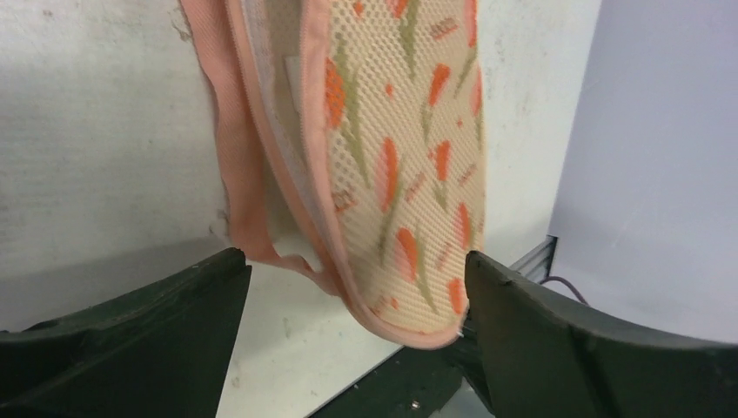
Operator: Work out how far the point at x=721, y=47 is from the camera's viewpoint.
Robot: 531 mm from the camera.
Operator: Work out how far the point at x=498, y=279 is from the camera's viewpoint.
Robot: 110 mm from the camera.
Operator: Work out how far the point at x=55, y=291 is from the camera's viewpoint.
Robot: 125 mm from the camera.
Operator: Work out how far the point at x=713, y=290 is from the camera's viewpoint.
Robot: 577 mm from the camera.
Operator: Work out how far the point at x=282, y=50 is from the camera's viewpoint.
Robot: 124 mm from the camera.
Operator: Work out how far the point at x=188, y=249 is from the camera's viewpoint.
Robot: 158 mm from the camera.
